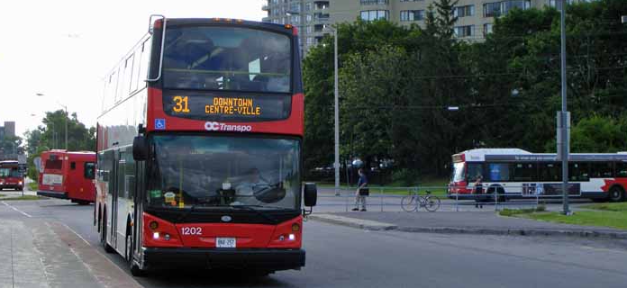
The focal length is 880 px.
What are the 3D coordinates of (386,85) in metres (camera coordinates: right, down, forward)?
(6.32, -5.08, 76.01)

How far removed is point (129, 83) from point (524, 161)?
3709 centimetres

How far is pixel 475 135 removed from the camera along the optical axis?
7270 cm

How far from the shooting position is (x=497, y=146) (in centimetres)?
7145

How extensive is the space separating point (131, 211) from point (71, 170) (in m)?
33.1

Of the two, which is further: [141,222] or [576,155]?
[576,155]

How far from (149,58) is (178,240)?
281 centimetres

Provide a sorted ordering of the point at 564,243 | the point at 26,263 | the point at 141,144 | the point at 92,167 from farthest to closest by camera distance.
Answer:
1. the point at 92,167
2. the point at 564,243
3. the point at 26,263
4. the point at 141,144

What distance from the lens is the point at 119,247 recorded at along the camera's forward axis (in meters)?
16.3

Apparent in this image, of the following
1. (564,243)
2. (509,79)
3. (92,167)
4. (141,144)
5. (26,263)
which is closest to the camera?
(141,144)

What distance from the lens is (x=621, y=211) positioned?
36326 mm

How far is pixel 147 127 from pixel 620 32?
63.8 metres

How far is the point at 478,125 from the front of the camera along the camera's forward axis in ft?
237

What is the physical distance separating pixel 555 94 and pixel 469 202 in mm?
32637

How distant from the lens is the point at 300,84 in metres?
13.3

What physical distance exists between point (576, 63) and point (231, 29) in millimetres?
63640

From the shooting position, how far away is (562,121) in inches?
1223

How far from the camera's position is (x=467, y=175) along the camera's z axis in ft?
162

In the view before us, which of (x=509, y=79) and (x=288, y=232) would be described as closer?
(x=288, y=232)

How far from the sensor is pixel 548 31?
2924 inches

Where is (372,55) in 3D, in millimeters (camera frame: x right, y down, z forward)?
(5107, -7681, 76380)

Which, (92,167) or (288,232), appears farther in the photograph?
(92,167)

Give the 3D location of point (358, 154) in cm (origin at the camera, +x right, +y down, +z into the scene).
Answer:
(402, 92, 7800)
